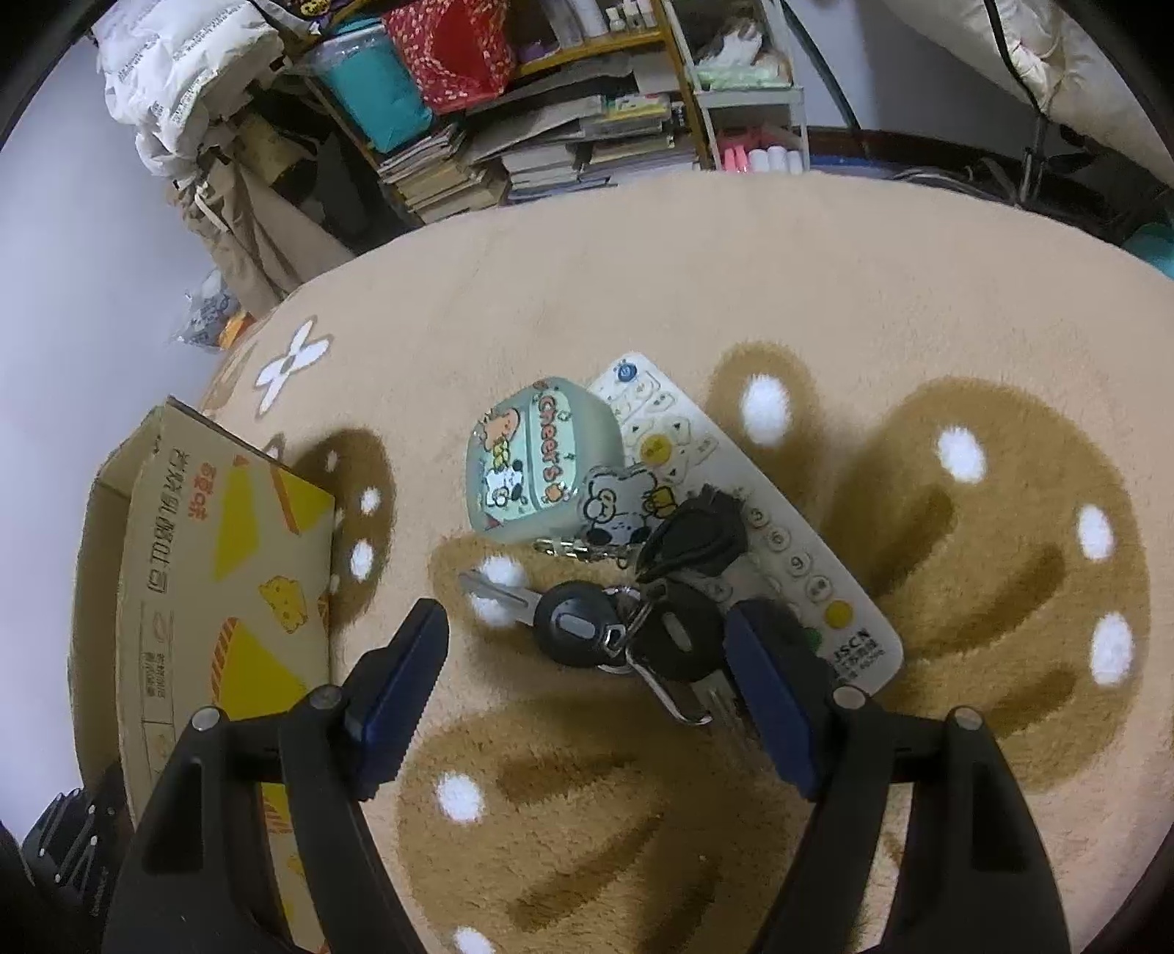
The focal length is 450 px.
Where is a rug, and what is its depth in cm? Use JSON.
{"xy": [963, 365], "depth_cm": 12.9}
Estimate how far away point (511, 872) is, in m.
0.120
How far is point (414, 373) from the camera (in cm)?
23.0
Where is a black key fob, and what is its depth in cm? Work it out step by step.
Location: (580, 630)
Edge pixels: (579, 581), (579, 667)
Span in the image = 667 - 581 = 86 px
True span: about 2.9 cm
Distance = focal length * true span / span in the image = 450 * 2.9 / 86 = 15.2 cm
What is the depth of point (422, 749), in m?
0.148
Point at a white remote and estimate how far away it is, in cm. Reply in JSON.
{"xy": [670, 435], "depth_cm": 14.8}
